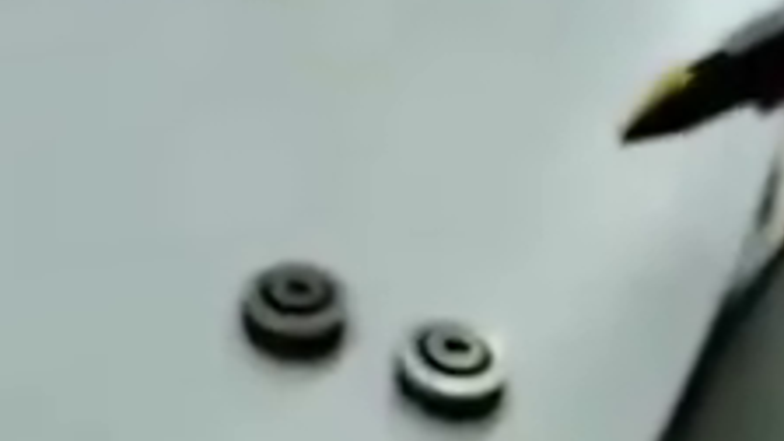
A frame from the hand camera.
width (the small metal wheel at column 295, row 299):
39 millimeters
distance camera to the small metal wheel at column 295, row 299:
287 millimeters
